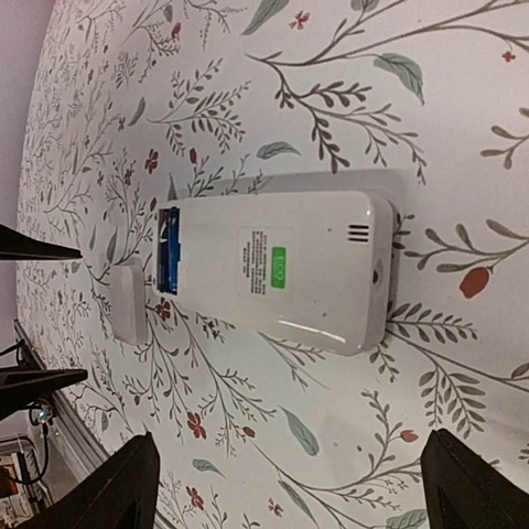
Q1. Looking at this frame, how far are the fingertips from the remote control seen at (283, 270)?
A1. I'd put it at 6.5 cm.

